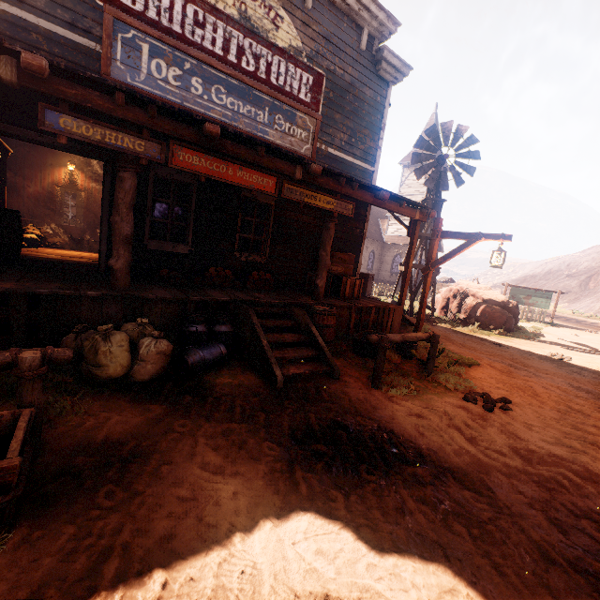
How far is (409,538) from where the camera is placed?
7.44 feet

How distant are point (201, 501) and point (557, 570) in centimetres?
267

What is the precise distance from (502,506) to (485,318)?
12.2 metres

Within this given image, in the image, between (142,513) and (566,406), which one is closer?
(142,513)

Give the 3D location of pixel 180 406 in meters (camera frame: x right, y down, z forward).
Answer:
(-1.43, 1.27, 3.58)

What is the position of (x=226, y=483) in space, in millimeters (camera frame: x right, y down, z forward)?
(-620, 1544, 2527)

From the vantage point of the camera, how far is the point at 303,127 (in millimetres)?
5680

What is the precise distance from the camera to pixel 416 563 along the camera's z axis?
2.07 metres

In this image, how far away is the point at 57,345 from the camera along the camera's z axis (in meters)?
4.27

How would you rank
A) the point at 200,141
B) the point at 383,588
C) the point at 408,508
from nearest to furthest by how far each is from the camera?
the point at 383,588, the point at 408,508, the point at 200,141

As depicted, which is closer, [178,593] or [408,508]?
[178,593]

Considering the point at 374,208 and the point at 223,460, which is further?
the point at 374,208

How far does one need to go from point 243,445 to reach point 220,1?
8405mm

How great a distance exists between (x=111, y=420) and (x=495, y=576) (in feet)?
11.5

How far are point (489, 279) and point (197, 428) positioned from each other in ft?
251

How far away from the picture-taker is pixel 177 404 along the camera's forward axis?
143 inches

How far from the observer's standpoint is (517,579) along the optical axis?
2.07 m

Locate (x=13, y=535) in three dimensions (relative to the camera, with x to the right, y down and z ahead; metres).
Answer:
(-1.78, 1.46, 1.86)

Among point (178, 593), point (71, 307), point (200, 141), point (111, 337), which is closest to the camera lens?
point (178, 593)

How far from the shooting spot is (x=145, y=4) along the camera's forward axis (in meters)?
5.55

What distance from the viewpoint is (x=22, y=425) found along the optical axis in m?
2.10

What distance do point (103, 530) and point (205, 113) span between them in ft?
17.0

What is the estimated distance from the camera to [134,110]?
4.09 meters
